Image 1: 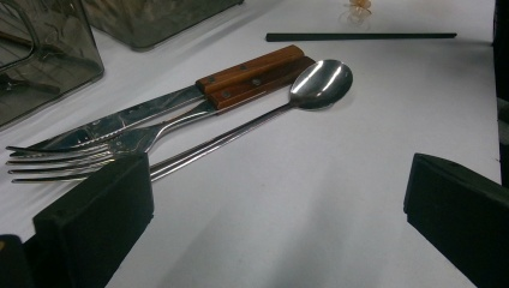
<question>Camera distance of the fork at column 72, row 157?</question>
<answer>About 14 centimeters.</answer>
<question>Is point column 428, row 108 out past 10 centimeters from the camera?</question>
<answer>Yep.</answer>
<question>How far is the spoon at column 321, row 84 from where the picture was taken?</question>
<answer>About 19 centimeters.</answer>
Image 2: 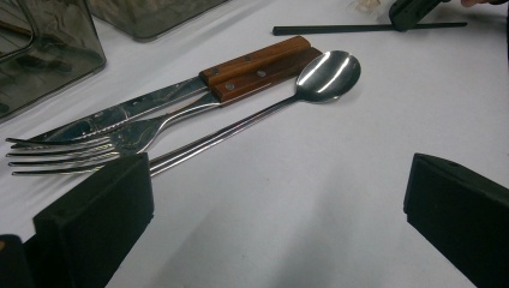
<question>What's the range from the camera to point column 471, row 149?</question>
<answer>About 18 centimeters.</answer>
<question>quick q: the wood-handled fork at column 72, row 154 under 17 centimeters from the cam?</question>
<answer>Yep.</answer>
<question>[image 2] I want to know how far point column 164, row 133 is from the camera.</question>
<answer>About 15 centimeters.</answer>
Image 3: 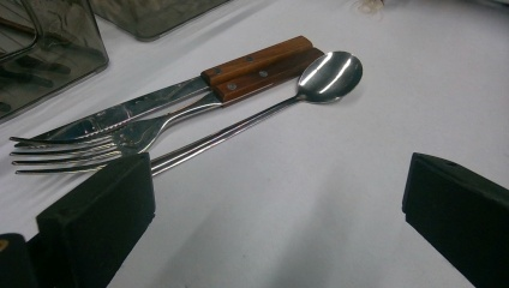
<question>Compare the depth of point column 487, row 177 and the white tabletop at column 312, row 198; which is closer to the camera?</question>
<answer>The white tabletop at column 312, row 198.</answer>
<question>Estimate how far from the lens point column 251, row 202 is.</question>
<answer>About 13 centimeters.</answer>
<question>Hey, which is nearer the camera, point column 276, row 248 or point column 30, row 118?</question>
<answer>Point column 276, row 248.</answer>
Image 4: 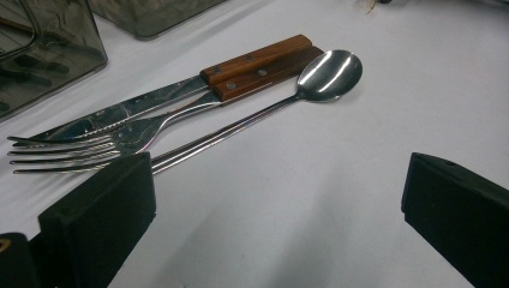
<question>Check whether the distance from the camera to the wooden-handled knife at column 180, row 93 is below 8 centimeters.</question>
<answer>Nope.</answer>
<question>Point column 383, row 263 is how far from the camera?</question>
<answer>About 12 centimeters.</answer>
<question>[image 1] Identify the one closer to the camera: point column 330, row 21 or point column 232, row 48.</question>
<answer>Point column 232, row 48.</answer>
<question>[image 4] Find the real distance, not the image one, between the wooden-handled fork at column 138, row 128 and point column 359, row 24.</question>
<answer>About 24 centimeters.</answer>
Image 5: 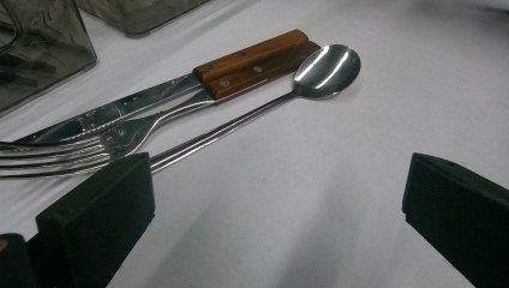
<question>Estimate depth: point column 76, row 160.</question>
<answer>About 13 centimeters.</answer>
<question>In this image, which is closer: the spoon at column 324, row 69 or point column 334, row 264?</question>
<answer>Point column 334, row 264.</answer>
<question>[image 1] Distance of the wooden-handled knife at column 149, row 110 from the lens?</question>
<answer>About 16 centimeters.</answer>
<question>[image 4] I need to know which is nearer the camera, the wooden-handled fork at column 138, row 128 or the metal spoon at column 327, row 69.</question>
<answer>The wooden-handled fork.</answer>
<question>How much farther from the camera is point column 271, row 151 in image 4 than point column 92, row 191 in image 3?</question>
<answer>9 centimeters.</answer>
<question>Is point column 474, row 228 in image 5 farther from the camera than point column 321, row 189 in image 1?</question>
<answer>Nope.</answer>
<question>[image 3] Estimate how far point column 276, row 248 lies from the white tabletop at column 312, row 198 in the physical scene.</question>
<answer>About 3 centimeters.</answer>
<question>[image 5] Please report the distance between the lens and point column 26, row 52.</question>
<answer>About 14 centimeters.</answer>
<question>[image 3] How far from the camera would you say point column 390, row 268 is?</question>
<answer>About 12 centimeters.</answer>
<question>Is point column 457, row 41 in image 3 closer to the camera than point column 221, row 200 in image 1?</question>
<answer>Nope.</answer>
